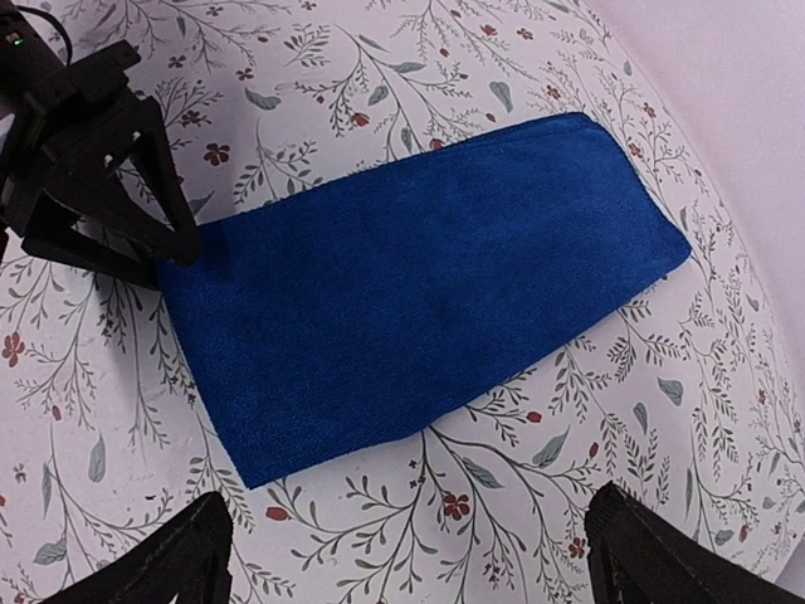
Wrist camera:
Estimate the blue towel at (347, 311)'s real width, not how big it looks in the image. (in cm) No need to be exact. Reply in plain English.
The span of the blue towel at (347, 311) from edge to edge is 14 cm.

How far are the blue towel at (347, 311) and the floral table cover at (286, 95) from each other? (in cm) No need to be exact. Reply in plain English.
The blue towel at (347, 311) and the floral table cover at (286, 95) sit about 15 cm from each other.

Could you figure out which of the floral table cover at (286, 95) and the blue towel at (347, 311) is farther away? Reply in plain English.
Between the floral table cover at (286, 95) and the blue towel at (347, 311), the greater distance from the camera belongs to the floral table cover.

